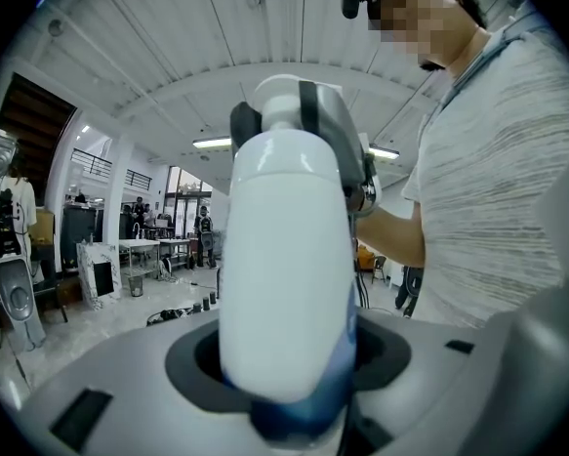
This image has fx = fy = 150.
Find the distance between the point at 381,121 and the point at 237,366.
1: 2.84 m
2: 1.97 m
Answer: 1
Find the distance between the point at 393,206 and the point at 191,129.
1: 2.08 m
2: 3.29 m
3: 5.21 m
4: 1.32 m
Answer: 3
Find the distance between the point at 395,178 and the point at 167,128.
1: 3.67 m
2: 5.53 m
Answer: 2
